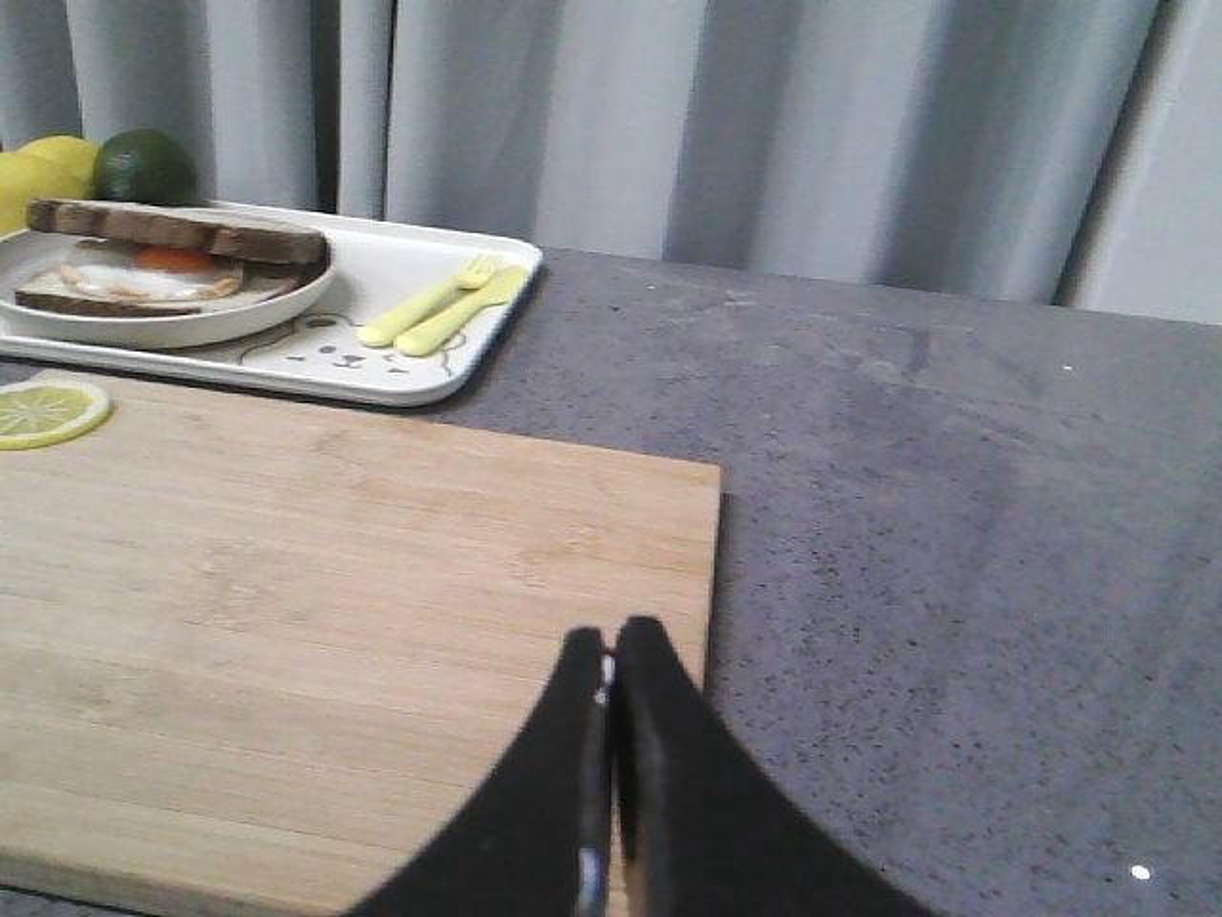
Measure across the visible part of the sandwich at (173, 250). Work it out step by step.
Physical span ≈ 6.1 cm
Edge pixels: (168, 315), (177, 210)
Span in pixels = √((177 − 168)² + (315 − 210)²) = 105 px
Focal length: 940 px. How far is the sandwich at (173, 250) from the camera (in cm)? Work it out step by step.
Distance = focal length × physical span ÷ span in pixels = 940 × 6.1 ÷ 105 = 54.6 cm
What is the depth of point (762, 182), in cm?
73.0
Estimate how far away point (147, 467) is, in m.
0.384
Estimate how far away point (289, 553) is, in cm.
34.2
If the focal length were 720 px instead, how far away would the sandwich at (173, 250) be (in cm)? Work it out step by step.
Distance = focal length × physical span ÷ span in pixels = 720 × 6.1 ÷ 105 = 41.8 cm
